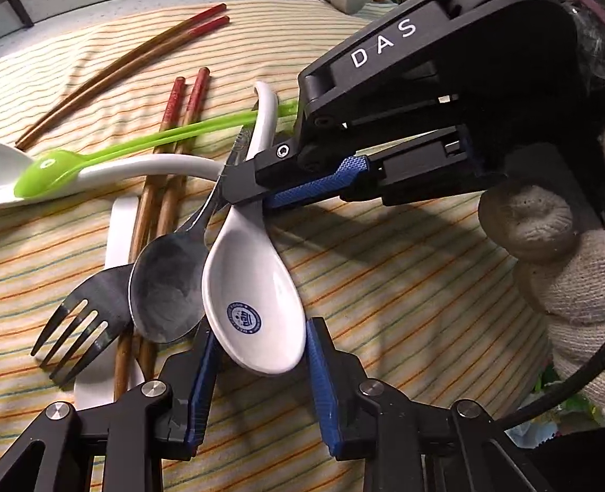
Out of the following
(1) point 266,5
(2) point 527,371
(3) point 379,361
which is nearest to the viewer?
(3) point 379,361

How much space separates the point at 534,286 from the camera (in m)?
0.095

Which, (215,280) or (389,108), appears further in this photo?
(215,280)

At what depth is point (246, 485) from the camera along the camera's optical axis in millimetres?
102

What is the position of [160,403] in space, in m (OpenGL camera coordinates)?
(-0.034, -0.040, -0.069)

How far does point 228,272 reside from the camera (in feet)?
0.396

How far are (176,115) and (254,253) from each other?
0.103 metres

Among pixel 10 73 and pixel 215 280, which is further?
pixel 10 73

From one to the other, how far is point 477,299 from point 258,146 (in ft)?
0.478

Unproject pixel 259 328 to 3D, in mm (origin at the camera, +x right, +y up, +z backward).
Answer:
(-15, -30, -114)

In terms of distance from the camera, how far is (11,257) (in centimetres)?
11.1

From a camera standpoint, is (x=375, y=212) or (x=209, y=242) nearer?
(x=209, y=242)

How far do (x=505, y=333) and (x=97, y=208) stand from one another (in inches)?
9.29

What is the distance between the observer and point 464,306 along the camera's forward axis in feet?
0.532

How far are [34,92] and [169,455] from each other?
0.240 meters

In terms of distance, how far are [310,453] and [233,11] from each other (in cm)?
33.6

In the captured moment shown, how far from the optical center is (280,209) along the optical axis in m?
0.157

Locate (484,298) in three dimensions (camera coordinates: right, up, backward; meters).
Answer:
(0.108, -0.030, -0.169)

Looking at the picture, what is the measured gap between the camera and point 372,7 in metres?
0.328

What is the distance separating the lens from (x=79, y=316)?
0.099 m

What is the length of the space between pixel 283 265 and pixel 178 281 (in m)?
0.045

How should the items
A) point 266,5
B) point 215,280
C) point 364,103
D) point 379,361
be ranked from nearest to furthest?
point 364,103 < point 215,280 < point 379,361 < point 266,5

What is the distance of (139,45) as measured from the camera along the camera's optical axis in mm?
187
